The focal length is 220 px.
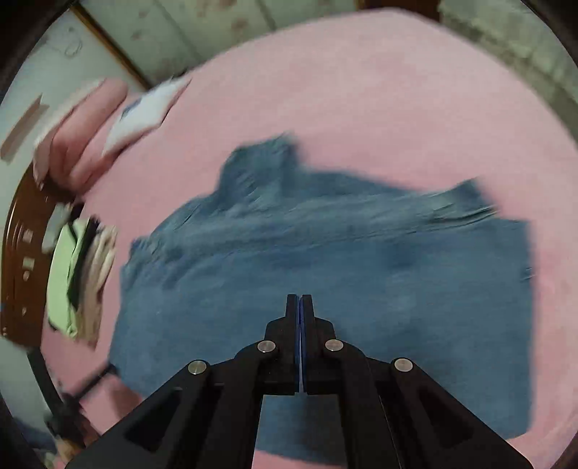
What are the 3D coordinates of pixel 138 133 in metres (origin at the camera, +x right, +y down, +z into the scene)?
(-0.475, -0.334, 0.492)

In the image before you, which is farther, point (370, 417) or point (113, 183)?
point (113, 183)

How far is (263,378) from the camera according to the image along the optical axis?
68 millimetres

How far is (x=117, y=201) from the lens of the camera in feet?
1.306

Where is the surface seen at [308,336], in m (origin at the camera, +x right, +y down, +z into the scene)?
(0.006, 0.039, 0.088)

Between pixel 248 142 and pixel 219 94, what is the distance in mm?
277

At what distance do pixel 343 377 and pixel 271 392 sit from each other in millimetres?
27

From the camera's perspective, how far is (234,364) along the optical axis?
69mm

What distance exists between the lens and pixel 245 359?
7.2cm

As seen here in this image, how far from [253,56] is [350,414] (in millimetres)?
867

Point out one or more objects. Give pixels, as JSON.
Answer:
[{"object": "pink pillow", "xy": [83, 134]}]

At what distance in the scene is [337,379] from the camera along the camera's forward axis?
6.6cm

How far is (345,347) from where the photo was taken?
0.078 metres

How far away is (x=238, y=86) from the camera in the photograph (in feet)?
1.479

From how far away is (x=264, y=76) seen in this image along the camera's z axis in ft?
1.448

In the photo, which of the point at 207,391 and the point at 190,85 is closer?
the point at 207,391

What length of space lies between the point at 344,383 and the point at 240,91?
57.7cm
